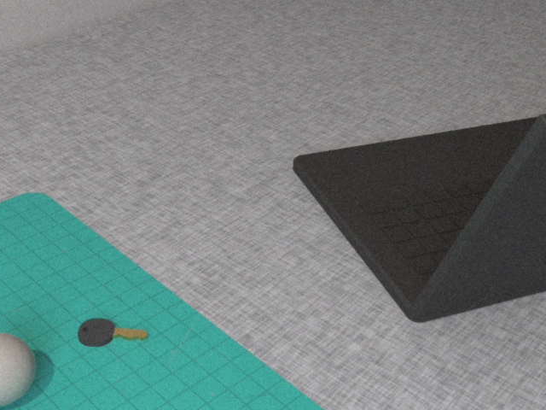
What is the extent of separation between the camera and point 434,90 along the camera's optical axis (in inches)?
31.93

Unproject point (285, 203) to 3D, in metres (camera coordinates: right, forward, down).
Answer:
(0.010, 0.625, -0.001)

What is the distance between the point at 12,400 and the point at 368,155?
35.8cm

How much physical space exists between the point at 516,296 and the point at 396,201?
0.122 m

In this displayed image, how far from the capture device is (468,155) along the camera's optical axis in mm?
678

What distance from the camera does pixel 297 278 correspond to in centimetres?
54.8

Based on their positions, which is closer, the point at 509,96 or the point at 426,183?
the point at 426,183

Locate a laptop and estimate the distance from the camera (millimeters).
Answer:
[521,225], 437 millimeters

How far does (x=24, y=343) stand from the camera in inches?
17.31

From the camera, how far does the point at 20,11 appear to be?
0.907m

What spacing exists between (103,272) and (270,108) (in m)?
0.282

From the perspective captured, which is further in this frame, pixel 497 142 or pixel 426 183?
pixel 497 142

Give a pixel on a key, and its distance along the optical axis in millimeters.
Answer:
[106,332], 490 millimeters

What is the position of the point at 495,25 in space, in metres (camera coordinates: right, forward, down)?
(0.275, 0.978, -0.223)

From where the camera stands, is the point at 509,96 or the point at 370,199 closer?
the point at 370,199

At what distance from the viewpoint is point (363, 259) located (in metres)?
0.563

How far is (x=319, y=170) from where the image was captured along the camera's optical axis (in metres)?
0.647

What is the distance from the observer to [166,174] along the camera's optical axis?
65.4 cm

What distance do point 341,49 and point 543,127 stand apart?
1.820 ft
